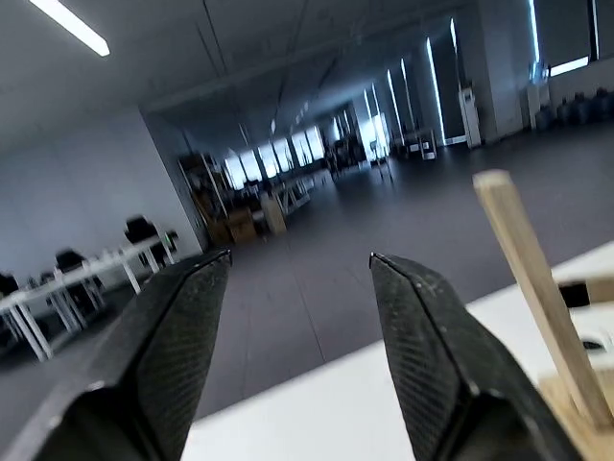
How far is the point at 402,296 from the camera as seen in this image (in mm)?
75

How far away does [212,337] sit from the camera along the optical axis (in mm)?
85

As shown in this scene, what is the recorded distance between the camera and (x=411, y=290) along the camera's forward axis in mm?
70

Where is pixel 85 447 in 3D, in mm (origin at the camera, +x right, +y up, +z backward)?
(-36, -33, -47)

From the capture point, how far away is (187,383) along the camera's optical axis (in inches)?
2.69

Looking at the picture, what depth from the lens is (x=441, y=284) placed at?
7.1 cm

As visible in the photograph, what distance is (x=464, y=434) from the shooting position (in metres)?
0.053

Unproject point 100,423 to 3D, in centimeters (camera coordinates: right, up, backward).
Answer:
(-3.5, -3.0, -4.9)

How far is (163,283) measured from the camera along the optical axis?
69 mm

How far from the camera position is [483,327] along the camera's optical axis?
0.197 ft

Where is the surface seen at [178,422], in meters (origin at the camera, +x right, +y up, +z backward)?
(-0.028, -0.039, -0.064)

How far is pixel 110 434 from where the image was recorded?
0.166 ft
